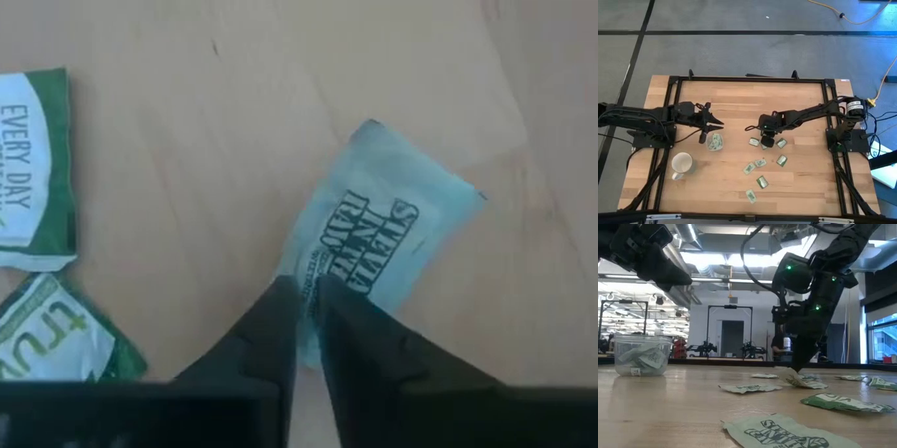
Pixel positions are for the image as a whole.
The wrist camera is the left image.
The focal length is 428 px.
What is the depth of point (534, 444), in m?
0.04
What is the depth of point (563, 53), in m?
0.11
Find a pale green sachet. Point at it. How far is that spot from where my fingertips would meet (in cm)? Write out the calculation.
Where the fingertips would meet: at (304, 306), depth ≈ 10.9 cm
Pale green sachet: at (388, 230), depth ≈ 10.2 cm
Ahead = object depth - fingertip depth = 10.2 - 10.9 = -0.7 cm
Right of the fingertips ≈ 2.0 cm
Down from the fingertips ≈ -1.9 cm
Straight-line distance = √(ahead² + right² + down²) = √((-0.7)² + 2.0² + (-1.9)²) = 2.8 cm
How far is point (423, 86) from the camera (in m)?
0.11
